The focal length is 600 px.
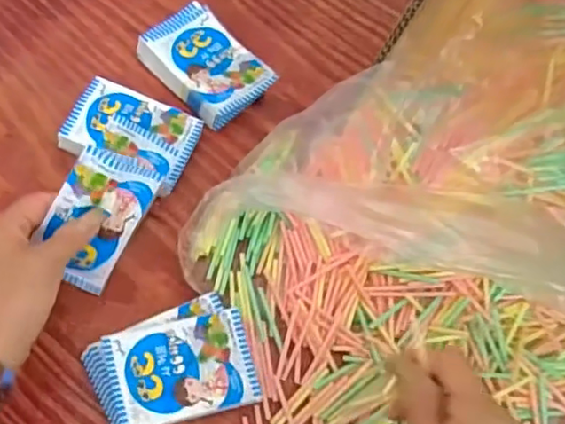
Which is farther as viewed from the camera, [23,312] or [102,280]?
[102,280]

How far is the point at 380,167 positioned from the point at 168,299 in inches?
7.63

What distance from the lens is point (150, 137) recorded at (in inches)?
19.08

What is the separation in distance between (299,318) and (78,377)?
0.173m

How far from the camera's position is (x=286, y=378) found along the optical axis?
456mm

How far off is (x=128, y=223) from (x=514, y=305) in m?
0.303

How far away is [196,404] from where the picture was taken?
1.371 feet

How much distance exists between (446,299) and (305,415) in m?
0.140

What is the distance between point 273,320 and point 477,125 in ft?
0.724

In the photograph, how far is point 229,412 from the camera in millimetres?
435

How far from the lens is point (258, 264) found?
0.490 m

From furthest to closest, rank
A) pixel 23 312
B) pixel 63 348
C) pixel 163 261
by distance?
pixel 163 261, pixel 63 348, pixel 23 312

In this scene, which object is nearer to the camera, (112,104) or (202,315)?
(202,315)

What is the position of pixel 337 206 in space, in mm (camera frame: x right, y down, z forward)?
(36, -3, 452)

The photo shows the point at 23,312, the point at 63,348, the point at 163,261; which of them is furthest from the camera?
the point at 163,261

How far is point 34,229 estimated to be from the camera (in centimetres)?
38.2

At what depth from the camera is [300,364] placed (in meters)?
0.463

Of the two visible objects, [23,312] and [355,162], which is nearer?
[23,312]

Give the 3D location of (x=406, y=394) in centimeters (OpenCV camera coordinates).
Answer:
(6.9, 10.6, 36.5)

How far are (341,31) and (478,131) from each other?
0.622ft

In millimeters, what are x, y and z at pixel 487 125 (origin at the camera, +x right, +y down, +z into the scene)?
(154, -66, 516)

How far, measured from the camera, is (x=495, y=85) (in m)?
0.507

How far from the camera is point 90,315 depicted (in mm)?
440
